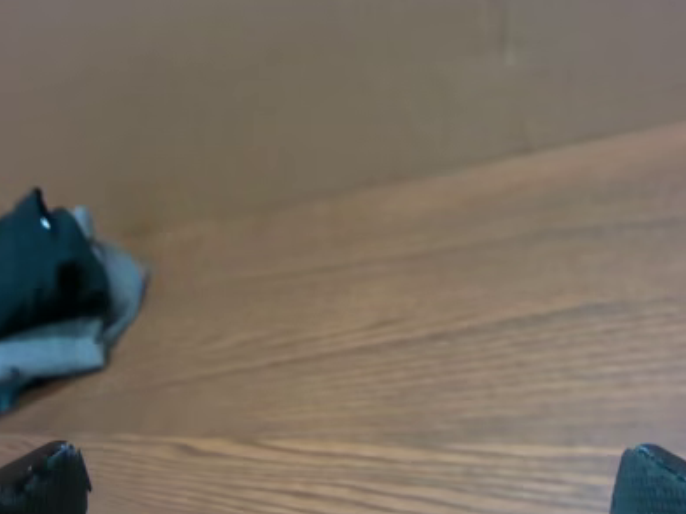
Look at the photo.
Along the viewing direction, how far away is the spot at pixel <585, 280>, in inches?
16.4
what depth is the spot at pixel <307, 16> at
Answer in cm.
59.3
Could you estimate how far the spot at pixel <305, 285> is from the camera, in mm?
568
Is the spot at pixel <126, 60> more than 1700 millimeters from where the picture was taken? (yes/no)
No.
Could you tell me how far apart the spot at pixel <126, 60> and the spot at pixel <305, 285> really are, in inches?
14.5
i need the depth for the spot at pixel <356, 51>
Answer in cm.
60.0
